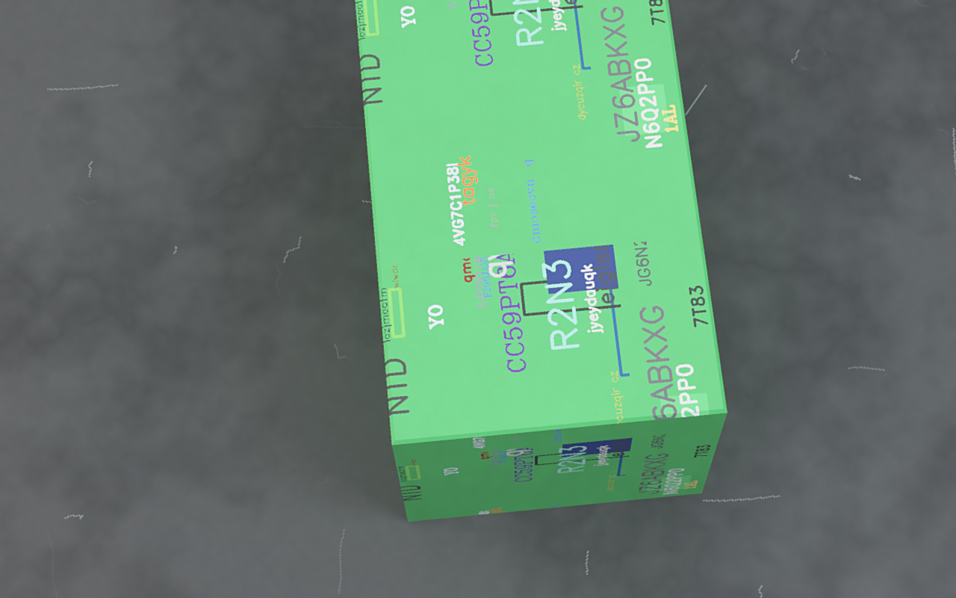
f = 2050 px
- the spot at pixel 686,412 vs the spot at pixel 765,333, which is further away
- the spot at pixel 765,333
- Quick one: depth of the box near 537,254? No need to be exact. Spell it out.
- forty-nine centimetres
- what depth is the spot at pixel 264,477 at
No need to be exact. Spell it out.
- fifty-four centimetres
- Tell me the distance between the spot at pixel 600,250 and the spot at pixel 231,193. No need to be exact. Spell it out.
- thirteen centimetres
